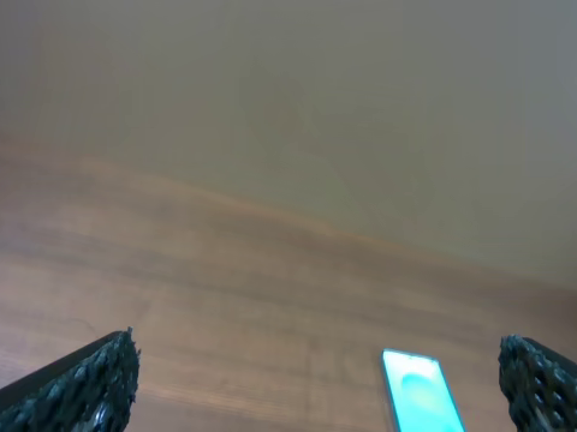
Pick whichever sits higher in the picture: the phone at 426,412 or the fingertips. the fingertips
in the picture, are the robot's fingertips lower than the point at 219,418 no
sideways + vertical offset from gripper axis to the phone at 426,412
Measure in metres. right 0.094, down 0.253
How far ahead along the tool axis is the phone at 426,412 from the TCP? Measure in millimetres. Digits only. 176
